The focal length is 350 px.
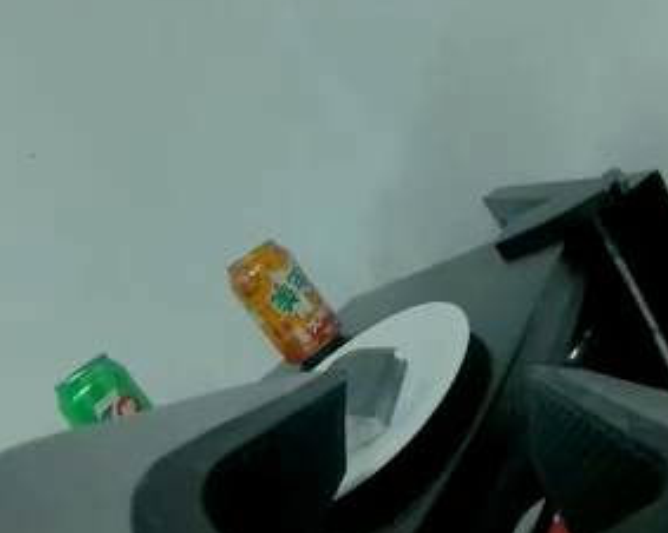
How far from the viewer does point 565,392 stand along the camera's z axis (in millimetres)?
68

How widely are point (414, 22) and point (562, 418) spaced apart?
0.63m

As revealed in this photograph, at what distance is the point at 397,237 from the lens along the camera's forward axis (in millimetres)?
686

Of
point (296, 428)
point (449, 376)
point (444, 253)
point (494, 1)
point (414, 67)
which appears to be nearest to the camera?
point (296, 428)

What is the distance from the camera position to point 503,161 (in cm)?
53.1

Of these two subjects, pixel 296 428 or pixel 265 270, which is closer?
pixel 296 428

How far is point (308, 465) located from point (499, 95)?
588mm

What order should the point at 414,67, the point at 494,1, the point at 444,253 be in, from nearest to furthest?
the point at 494,1, the point at 414,67, the point at 444,253

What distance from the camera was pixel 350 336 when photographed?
31.9 cm

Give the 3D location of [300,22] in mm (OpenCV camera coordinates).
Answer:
(-87, -463, 604)

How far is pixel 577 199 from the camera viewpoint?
0.20 m

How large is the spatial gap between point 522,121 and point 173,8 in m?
0.73

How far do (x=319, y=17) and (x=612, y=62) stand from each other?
531 mm

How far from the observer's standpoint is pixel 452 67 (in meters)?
0.51

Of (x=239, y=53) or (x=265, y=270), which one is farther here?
(x=239, y=53)

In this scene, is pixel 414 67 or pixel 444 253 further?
pixel 444 253

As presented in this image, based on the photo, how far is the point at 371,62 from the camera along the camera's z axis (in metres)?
0.57

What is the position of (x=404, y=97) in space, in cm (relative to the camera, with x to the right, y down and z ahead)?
(11.4, -29.6, 57.1)

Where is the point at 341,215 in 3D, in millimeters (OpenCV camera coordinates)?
(12, -101, 722)

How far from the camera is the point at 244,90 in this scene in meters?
0.69

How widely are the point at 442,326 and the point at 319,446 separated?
3.44 inches

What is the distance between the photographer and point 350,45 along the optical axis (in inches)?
22.75

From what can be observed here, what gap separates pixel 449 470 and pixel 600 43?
60.5 cm
